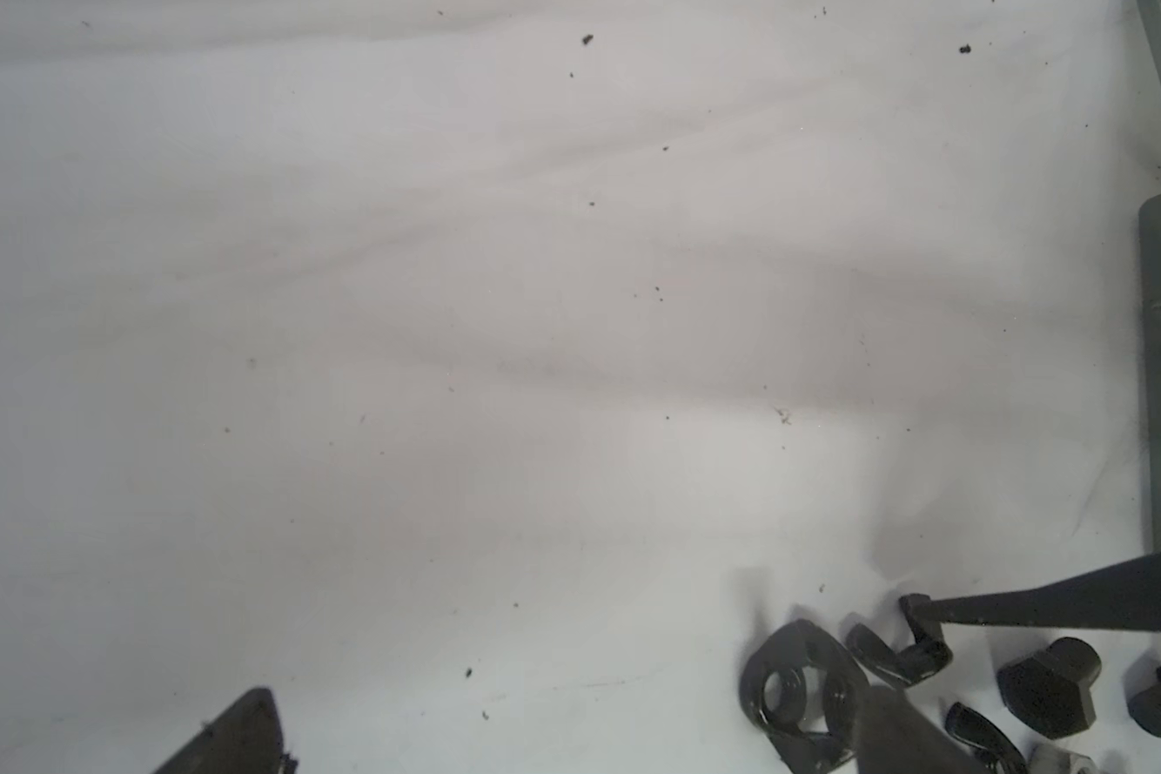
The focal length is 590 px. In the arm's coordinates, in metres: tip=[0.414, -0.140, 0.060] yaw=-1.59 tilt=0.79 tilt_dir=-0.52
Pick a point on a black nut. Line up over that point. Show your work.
Black nut: pixel (1046, 681)
Going straight down, the gripper lands at: (484, 660)
Gap right in the picture ≈ 0.199 m
Gap up in the picture ≈ -0.023 m
Picture right, in the arm's axes = (cos(yaw), sin(yaw)) = (cos(-1.59), sin(-1.59)) = (-0.019, -1.000)
Picture up, in the arm's axes = (-sin(yaw), cos(yaw)) = (1.000, -0.019)
Move = gap right × picture right + gap up × picture up = 0.199 × (-0.019, -1.000) + (-0.023) × (1.000, -0.019) = (-0.027, -0.199) m
New position = tip + move = (0.414, -0.140) + (-0.027, -0.199) = (0.387, -0.339) m
Length of the move = √((-0.027)² + (-0.199)²) = 0.201 m
Lined up before moving (within 0.02 m)? 0.201 ≥ 0.02, so no
